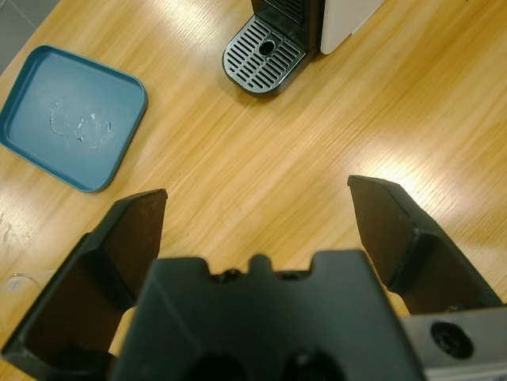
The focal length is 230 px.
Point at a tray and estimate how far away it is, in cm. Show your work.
Position in the image: (71, 115)
Edges: (44, 170), (96, 63)
Size in the image = √((96 - 44)² + (170 - 63)²) = 119 px
Actual size ≈ 17.1 cm
Distance from the camera = focal length × actual size / size in the image = 230 × 17.1 / 119 = 33.1 cm
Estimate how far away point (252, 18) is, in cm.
27.7
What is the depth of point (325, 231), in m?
0.27
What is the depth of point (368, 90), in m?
0.27
